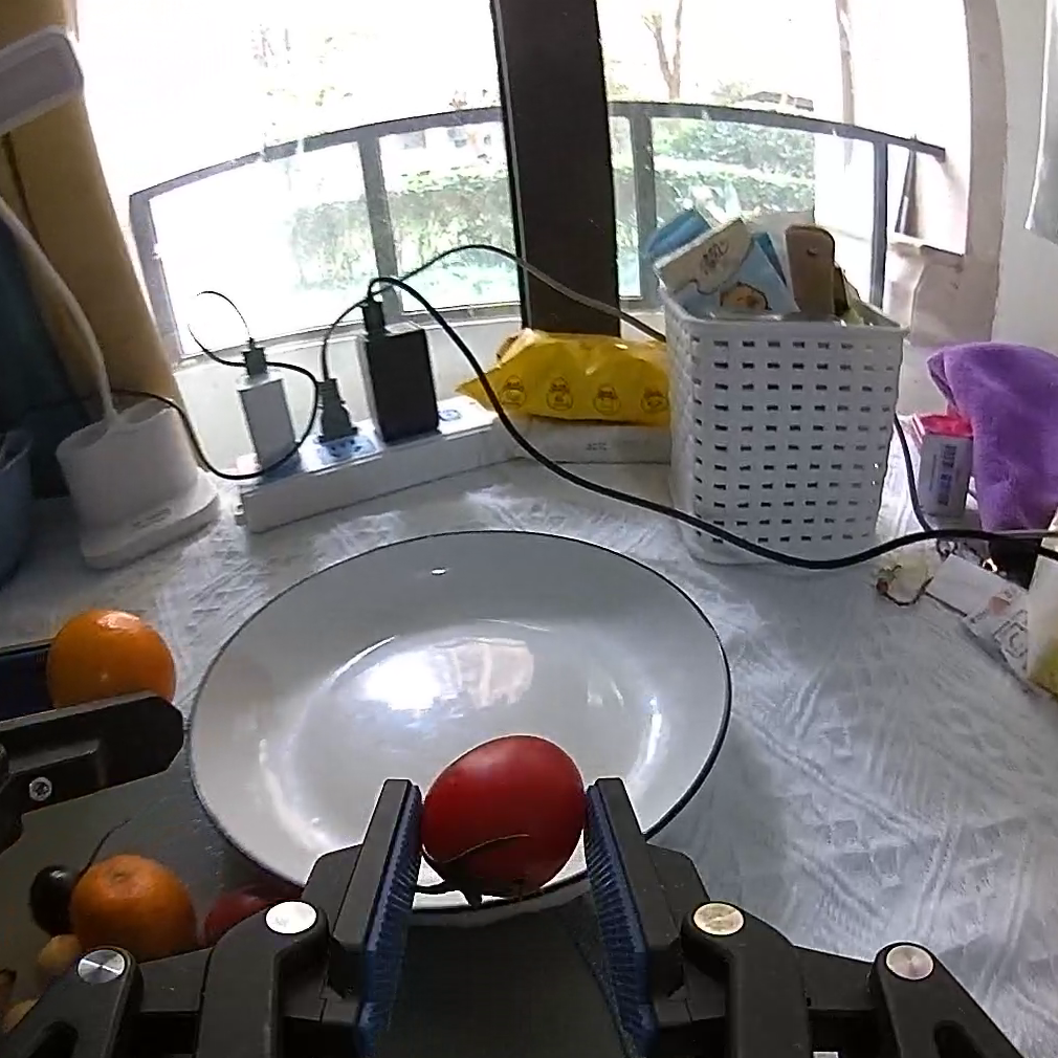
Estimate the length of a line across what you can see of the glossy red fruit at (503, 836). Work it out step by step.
Actual span ≈ 3.1 cm
Edges: (499, 737), (507, 897)
Span in the image = √((507 - 499)² + (897 - 737)²) = 160 px
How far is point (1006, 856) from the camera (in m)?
0.15
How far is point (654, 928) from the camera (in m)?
0.08
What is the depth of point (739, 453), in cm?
25.3
